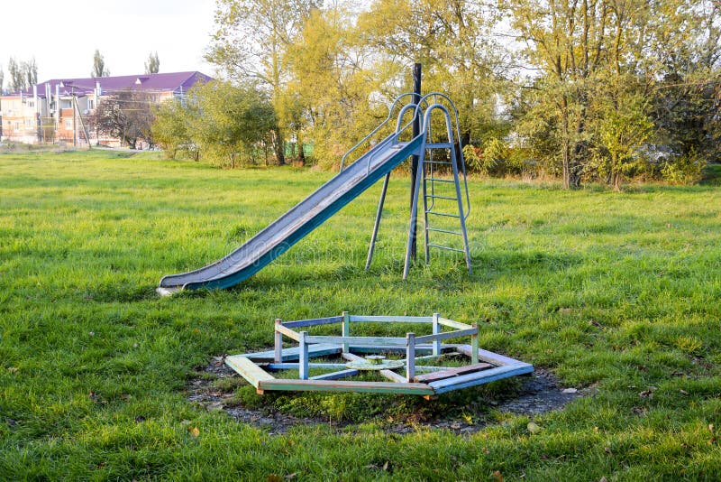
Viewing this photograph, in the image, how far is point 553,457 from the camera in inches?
134

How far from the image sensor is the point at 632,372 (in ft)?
15.4

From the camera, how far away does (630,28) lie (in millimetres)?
17047

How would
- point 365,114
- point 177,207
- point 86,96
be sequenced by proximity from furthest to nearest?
point 86,96, point 365,114, point 177,207

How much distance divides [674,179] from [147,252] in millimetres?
16194

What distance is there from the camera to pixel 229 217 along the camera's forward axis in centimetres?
1188

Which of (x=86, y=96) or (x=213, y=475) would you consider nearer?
(x=213, y=475)

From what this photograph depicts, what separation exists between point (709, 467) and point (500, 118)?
20.1 metres

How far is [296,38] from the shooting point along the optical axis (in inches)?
1243

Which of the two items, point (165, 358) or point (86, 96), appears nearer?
point (165, 358)

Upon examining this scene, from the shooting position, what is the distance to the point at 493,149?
18.5 meters

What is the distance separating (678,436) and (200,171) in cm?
2461

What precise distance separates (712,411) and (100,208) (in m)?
11.8

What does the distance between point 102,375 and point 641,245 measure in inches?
320

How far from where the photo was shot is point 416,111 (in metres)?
8.01

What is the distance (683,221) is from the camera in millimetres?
11922

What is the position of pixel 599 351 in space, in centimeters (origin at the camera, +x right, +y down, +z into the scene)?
(203, 94, 522)

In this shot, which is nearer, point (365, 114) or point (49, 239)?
point (49, 239)

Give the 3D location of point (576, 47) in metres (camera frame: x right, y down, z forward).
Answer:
(6.22, -5.57, 17.73)

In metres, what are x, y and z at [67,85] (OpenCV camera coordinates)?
(-34.34, -18.20, 72.06)

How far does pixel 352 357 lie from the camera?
5.09m

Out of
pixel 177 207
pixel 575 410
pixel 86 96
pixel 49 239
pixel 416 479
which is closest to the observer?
pixel 416 479

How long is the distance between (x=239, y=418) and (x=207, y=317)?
7.29 feet
